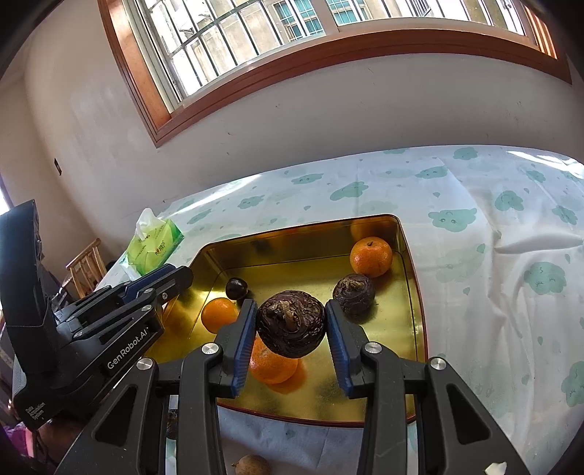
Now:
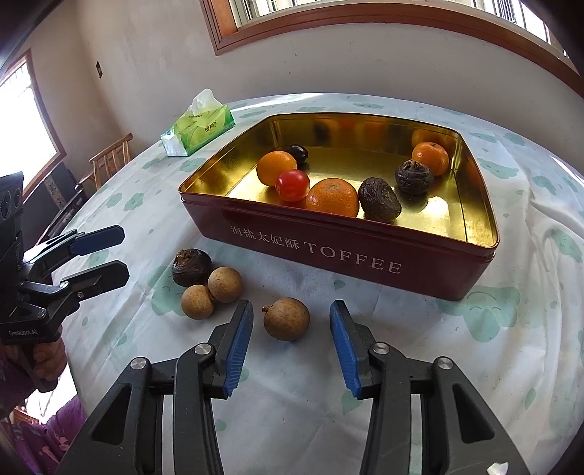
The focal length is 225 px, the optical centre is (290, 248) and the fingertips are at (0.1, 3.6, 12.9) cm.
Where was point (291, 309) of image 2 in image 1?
[250, 468]
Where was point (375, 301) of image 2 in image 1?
[322, 445]
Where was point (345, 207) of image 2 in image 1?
[278, 373]
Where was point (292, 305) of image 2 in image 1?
[251, 464]
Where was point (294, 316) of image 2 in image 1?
[254, 472]
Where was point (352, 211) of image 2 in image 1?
[284, 374]
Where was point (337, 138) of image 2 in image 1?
[279, 247]
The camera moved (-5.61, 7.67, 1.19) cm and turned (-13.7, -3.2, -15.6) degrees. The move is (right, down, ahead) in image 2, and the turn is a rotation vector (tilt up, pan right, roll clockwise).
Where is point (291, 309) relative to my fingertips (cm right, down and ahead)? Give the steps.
In image 1: (250, 468)
Lens distortion: too large to triangulate
Estimated depth ~ 11.6 cm
Right of the camera = (x - centre x) * depth / focal length = (291 - 290) * 11.6 / 225 = 0.1 cm
Down from the camera = (y - centre y) * depth / focal length = (309 - 248) * 11.6 / 225 = 3.1 cm
Offset = (right, down, depth) - fingertips = (0.1, 3.1, 11.6) - (0.1, 3.6, 12.9) = (0.0, -0.5, -1.3) cm
Between the fingers? yes
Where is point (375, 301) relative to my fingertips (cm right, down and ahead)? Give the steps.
In image 1: (322, 445)
Lens distortion: too large to triangulate
Estimated depth ~ 12.9 cm
Right of the camera ~ 5.2 cm
Down from the camera ~ 3.2 cm
Offset = (right, down, depth) - fingertips = (5.2, 3.2, 12.9) - (0.1, 3.6, 12.9) = (5.1, -0.4, 0.0) cm
Between the fingers? no
